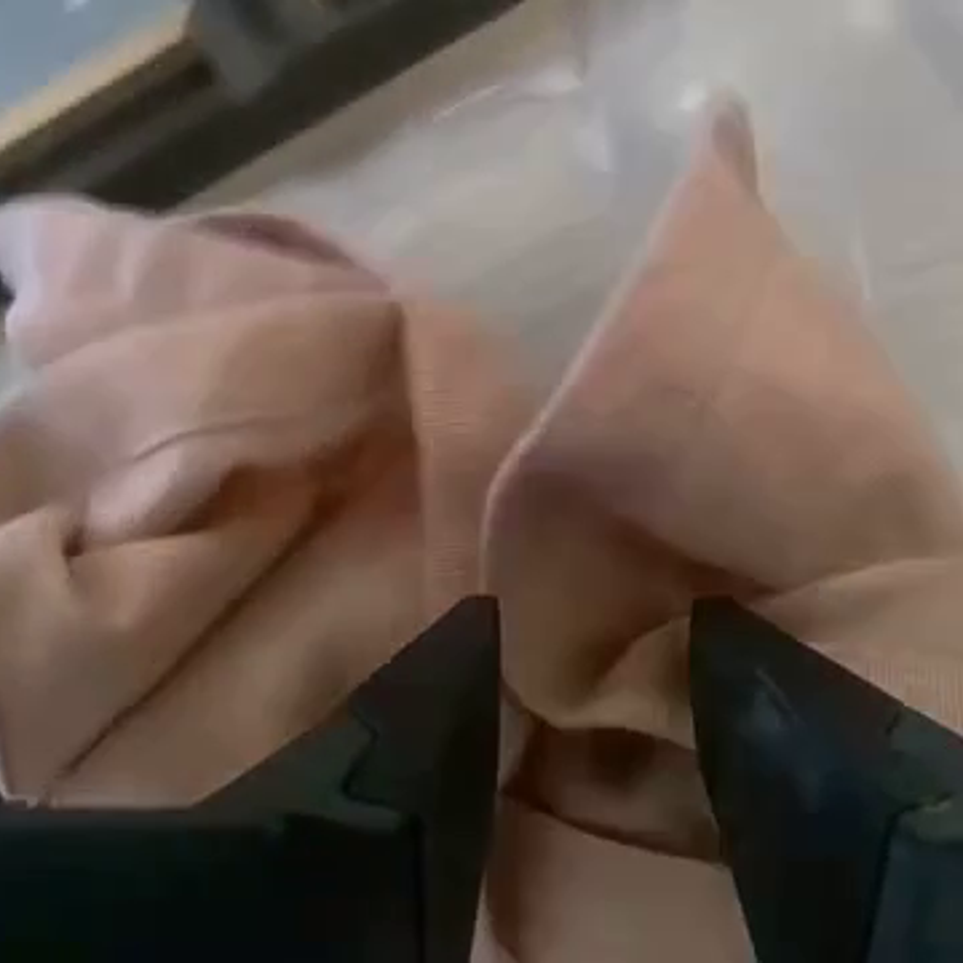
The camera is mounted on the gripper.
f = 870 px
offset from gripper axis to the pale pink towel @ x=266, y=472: left by 48 mm, then up by 14 mm
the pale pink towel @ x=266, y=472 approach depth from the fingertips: 25 mm
